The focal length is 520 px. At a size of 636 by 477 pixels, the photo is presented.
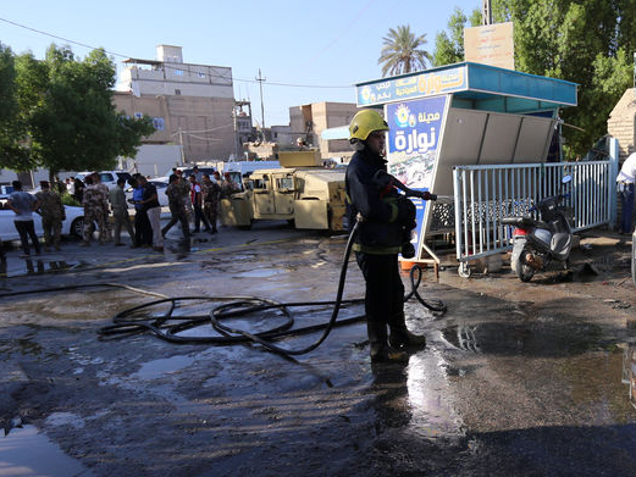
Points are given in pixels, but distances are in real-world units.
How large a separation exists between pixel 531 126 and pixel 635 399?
24.2 feet

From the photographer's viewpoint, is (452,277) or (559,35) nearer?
(452,277)

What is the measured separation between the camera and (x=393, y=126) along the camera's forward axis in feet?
27.5

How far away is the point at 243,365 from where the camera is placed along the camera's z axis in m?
4.64

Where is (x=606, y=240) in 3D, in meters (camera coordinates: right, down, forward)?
(5.77, 0.05, 9.81)

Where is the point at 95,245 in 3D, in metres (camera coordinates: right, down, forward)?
(-5.80, 0.19, 14.57)

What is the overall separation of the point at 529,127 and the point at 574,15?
39.7ft

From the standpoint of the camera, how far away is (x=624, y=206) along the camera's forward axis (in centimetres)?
1041

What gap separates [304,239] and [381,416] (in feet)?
33.4

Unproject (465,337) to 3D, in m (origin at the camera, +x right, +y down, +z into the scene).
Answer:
(1.43, 0.95, 4.89)

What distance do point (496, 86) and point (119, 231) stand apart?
10458 millimetres

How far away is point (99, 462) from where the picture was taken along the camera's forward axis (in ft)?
10.5

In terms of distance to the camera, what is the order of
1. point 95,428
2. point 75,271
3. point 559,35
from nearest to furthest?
point 95,428, point 75,271, point 559,35

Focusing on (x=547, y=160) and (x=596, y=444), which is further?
(x=547, y=160)

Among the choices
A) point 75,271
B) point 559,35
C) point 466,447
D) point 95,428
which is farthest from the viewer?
point 559,35

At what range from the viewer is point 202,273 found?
9.43 meters

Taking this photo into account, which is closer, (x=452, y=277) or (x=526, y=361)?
(x=526, y=361)

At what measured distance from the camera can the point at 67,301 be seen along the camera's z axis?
7785 mm

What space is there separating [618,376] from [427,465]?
6.22 feet

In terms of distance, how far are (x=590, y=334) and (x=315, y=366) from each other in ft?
8.53

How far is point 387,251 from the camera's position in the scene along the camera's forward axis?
4277 mm

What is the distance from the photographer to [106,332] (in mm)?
5861

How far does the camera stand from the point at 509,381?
3771 mm
